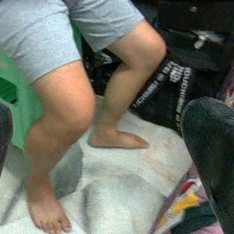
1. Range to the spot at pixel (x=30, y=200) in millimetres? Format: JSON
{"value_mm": 859}
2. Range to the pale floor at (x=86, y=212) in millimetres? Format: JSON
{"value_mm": 918}
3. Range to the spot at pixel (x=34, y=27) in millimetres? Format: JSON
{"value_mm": 595}
